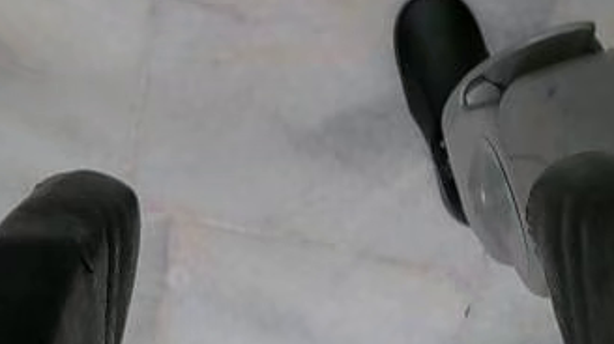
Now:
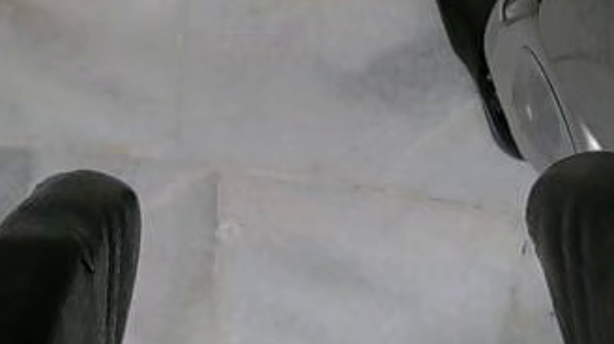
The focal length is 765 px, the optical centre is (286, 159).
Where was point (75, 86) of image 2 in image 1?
[33, 124]
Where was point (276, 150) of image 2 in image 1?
[230, 200]
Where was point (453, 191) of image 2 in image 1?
[402, 251]
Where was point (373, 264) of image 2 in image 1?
[319, 318]
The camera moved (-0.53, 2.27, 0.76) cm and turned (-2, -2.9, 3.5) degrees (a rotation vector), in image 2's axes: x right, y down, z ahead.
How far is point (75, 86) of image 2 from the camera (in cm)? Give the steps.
Same point in image 1: (33, 124)
Lens distortion: small
With the camera's turn undone = (33, 124) rotated by (2, 2.9, -3.5) degrees = (72, 112)
Parallax in y = 112 - 86 = 26 px
Pixels from centre = 112 - 159 = -47 px
Depth = (focal length × move down - pixels from centre × move ahead) / parallax = (765 × 2.27 - (-47) × 0.76) / 26 = (1736.55 - (-35.72)) / 26 = 1772.27 / 26 = 68.2 cm
